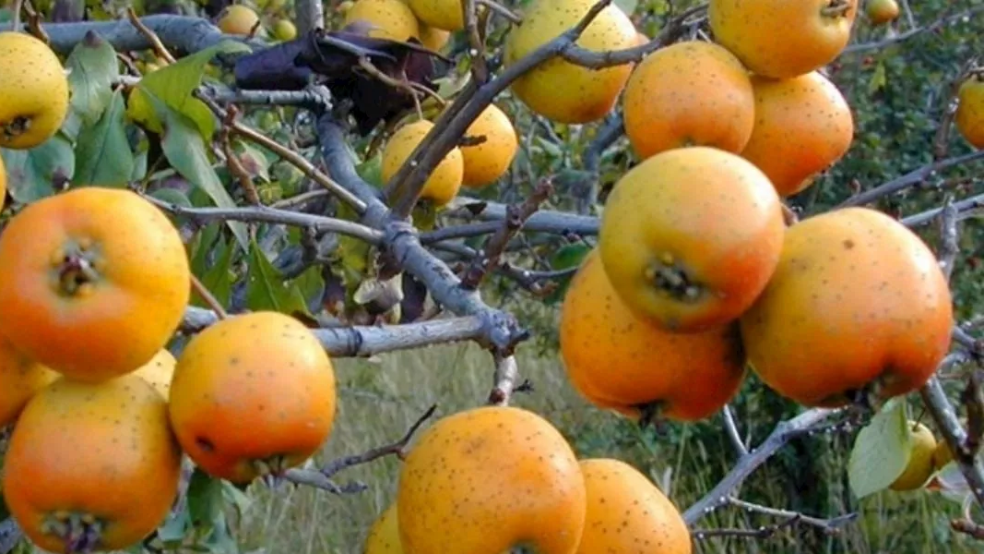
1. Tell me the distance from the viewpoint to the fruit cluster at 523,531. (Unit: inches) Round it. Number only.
10
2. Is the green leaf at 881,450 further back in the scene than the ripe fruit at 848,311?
yep
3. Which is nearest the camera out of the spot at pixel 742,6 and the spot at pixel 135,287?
spot at pixel 135,287
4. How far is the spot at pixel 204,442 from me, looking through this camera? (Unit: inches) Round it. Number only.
10
